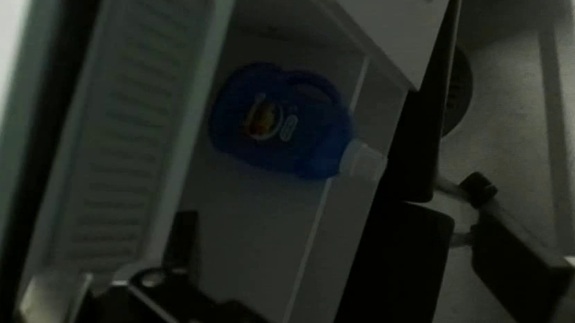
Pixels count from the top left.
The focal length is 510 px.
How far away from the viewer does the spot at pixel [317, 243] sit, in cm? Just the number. 45.7
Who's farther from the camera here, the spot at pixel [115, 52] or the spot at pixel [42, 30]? spot at pixel [115, 52]
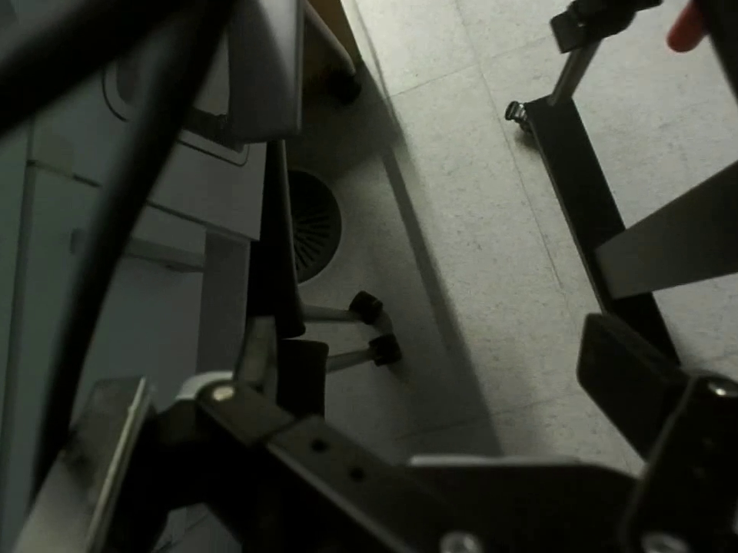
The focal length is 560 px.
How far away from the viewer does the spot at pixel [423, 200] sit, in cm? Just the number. 106.7
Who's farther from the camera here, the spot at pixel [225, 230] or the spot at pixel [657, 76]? spot at pixel [657, 76]
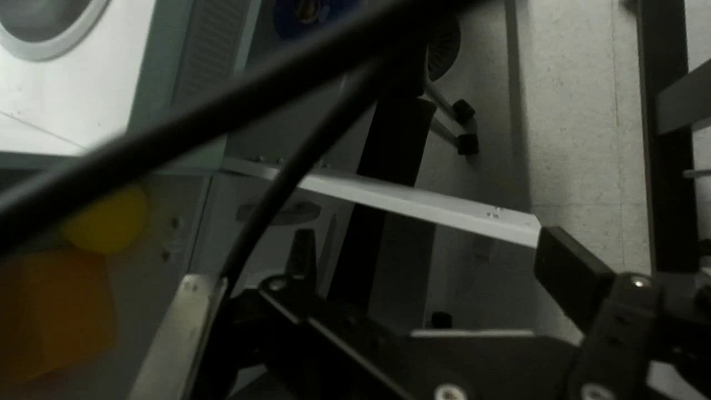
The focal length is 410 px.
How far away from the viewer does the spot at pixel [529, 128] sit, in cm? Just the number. 99.0
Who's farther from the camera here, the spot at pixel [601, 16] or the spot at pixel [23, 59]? spot at pixel [601, 16]
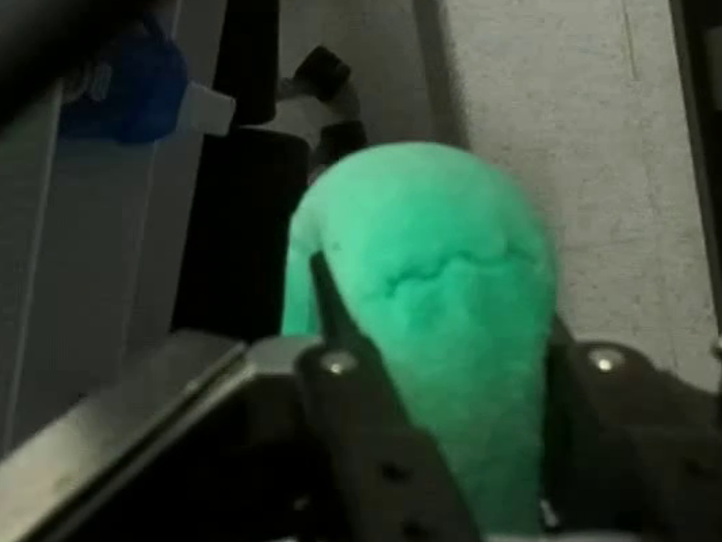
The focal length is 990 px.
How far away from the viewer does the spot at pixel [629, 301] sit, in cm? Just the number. 114.8
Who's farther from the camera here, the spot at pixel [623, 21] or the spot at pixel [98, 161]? spot at pixel [623, 21]
